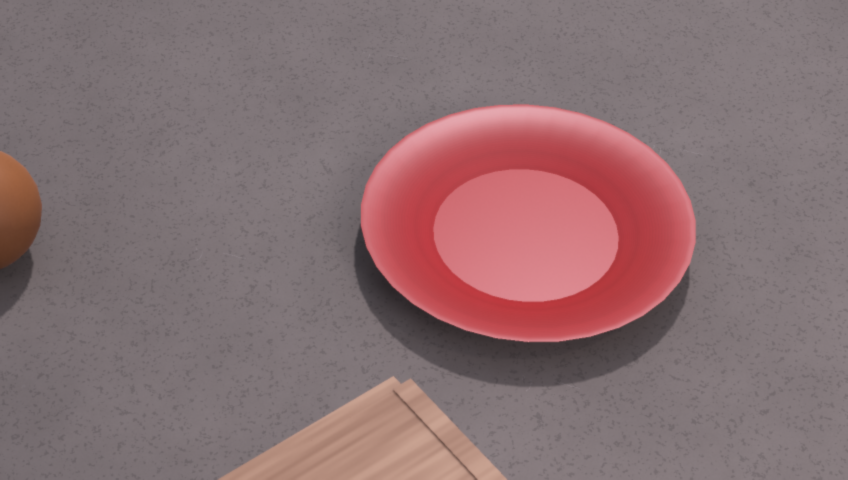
Work out how far the plate at pixel 528,223 is from the camera's viewpoint. (Unit: centimeters) Answer in a sentence.
Answer: The camera is separated from the plate at pixel 528,223 by 64.0 cm.
Please give distance of the point at 322,243 from the plate at pixel 528,223. (Unit: centimeters) Answer in a sentence.
Answer: A straight line from the point at 322,243 to the plate at pixel 528,223 would be 9.7 cm long.
I need to know which is nearer the camera, the point at 591,129 or the point at 467,326. Answer in a sentence.
Answer: Of the point at 591,129 and the point at 467,326, the camera is closer to the point at 467,326.
What's the z-distance of the point at 24,29 from the camera in centimeters? Answer in a sentence.
Answer: In this image, the depth of the point at 24,29 is roughly 74.3 cm.
What's the camera's distance to the point at 436,310 in centimeters? Answer in a sentence.
Answer: The z-distance from the camera to the point at 436,310 is 58.5 cm.
Estimate the true distance between the point at 24,29 and the point at 467,326. (Unit: centimeters) Answer in a sentence.
Answer: As the crow flies, the point at 24,29 to the point at 467,326 is 32.5 cm.
